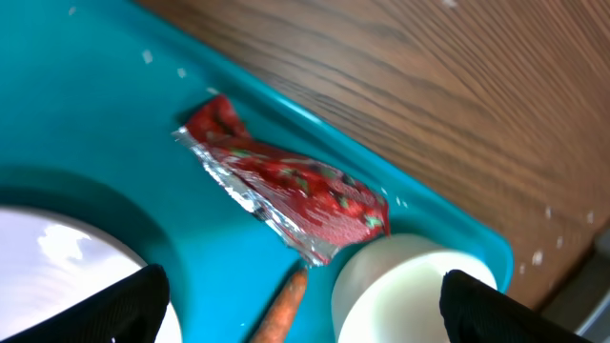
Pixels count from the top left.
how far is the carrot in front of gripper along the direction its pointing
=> 7.3 centimetres
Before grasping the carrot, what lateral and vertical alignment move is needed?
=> 1.9 centimetres to the left / 11.4 centimetres down
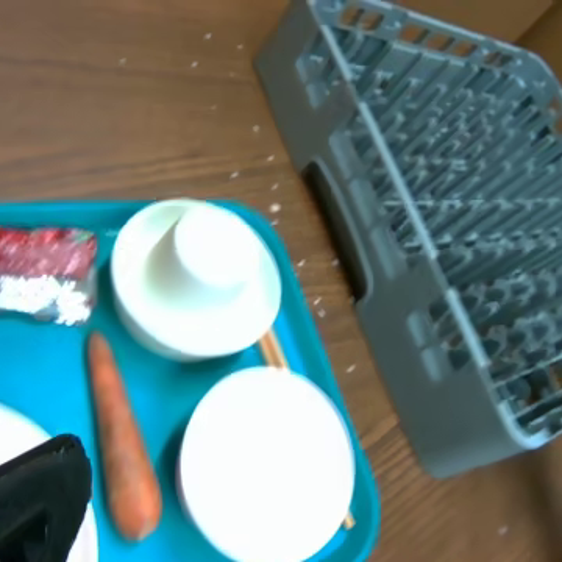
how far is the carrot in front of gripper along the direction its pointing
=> 13.8 centimetres
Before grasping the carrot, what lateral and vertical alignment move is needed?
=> 11.4 centimetres to the left / 15.7 centimetres down
